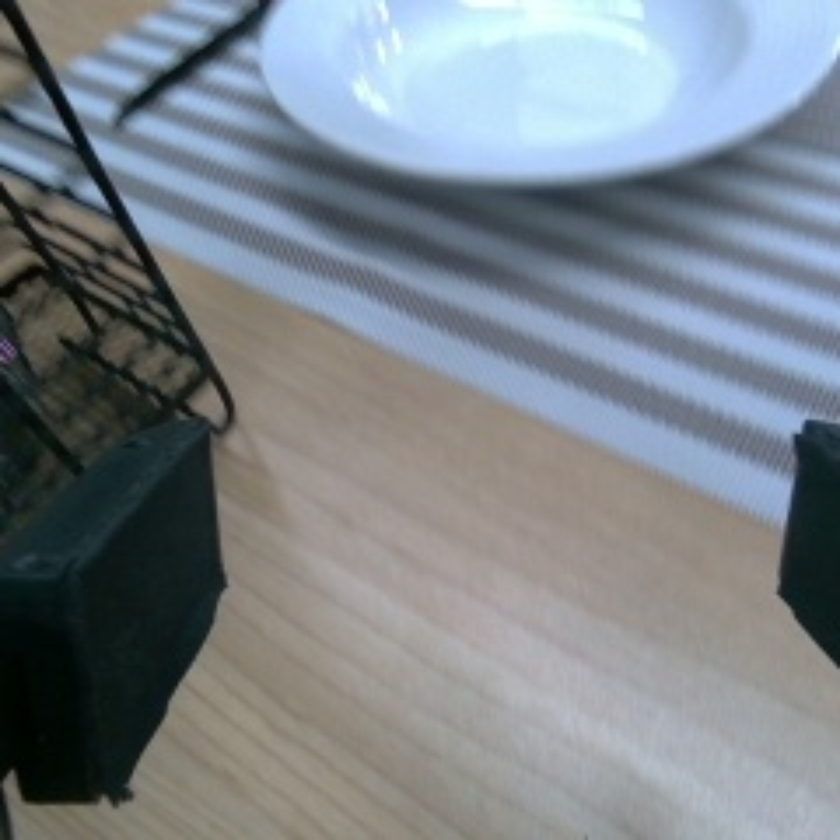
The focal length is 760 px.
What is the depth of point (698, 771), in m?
0.158
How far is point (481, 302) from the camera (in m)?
0.245
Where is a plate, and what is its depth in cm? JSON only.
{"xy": [474, 92], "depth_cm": 30.5}
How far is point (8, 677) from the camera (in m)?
0.065
